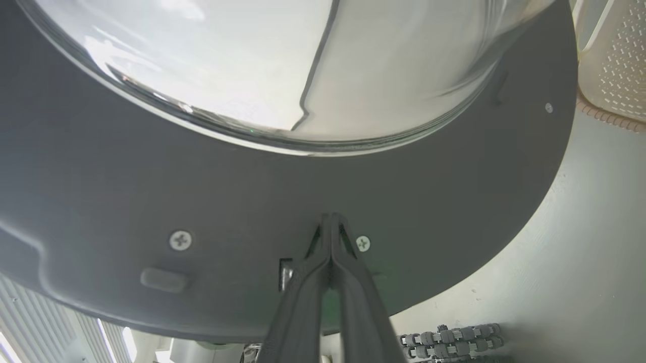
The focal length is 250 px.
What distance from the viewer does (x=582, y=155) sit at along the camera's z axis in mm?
345

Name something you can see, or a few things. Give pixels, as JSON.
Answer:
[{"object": "washing machine door", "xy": [151, 176]}]

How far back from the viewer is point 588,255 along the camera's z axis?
328 millimetres

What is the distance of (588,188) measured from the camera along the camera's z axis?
1.114ft
